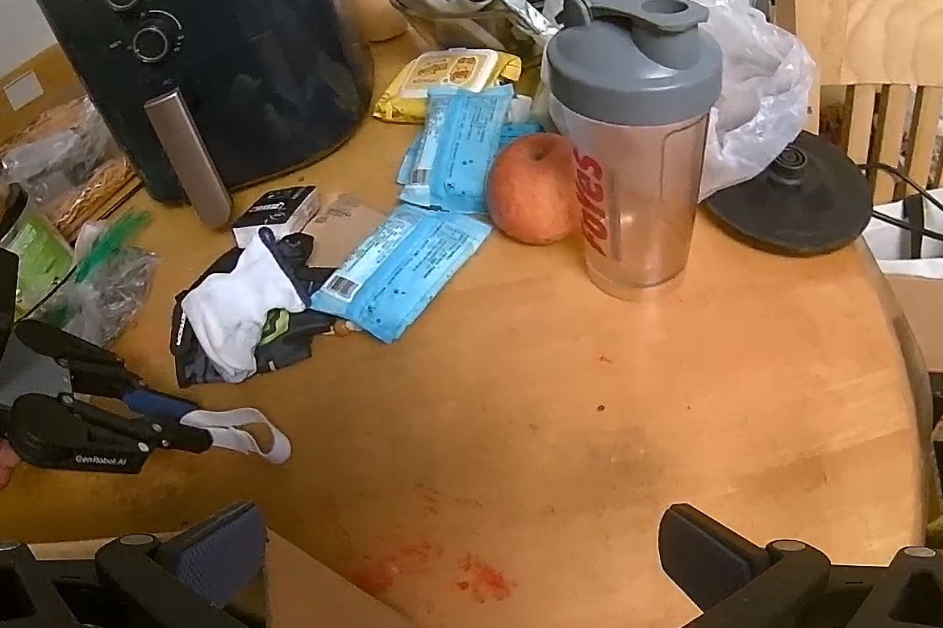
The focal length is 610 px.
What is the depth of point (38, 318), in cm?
46.4
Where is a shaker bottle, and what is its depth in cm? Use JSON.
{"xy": [636, 72], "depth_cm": 23.9}
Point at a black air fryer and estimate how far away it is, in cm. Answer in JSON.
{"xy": [206, 32], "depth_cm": 38.6}
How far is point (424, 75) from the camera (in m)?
0.513
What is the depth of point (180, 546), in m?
0.095
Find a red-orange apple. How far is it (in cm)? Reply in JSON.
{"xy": [533, 203], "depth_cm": 38.1}
